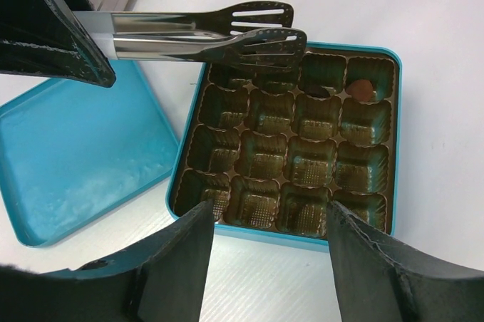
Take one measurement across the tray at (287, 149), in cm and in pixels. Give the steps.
True size ≈ 18.0 cm
Edges: (184, 134), (396, 149)
Size in pixels = √((396 - 184)² + (149 - 134)²) = 213 px
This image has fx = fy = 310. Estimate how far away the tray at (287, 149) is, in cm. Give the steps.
Depth = focal length · true size / size in pixels = 310 · 18.0 / 213 = 26.2 cm
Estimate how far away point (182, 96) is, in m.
0.349
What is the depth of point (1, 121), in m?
0.359
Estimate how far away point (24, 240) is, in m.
0.307
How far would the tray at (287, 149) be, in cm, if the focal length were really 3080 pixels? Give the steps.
Depth = focal length · true size / size in pixels = 3080 · 18.0 / 213 = 260.3 cm
